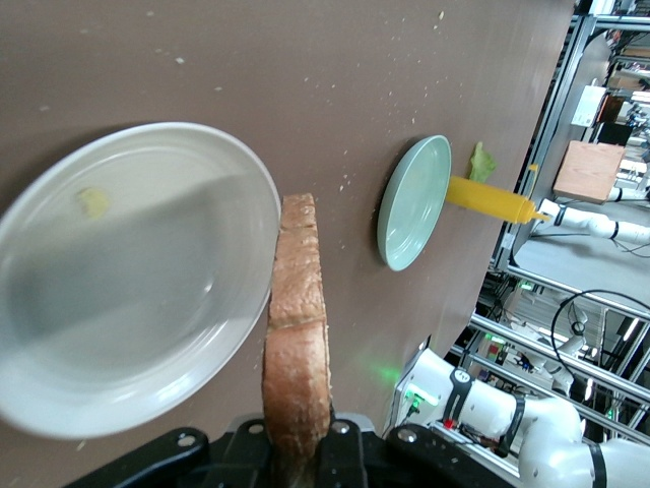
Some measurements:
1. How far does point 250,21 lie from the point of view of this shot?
~0.260 m
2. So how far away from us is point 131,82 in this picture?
~0.211 m
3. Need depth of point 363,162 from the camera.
~0.447 m
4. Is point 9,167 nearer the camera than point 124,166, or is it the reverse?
point 9,167
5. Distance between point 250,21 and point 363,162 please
~0.215 m
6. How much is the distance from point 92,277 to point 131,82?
~0.111 m
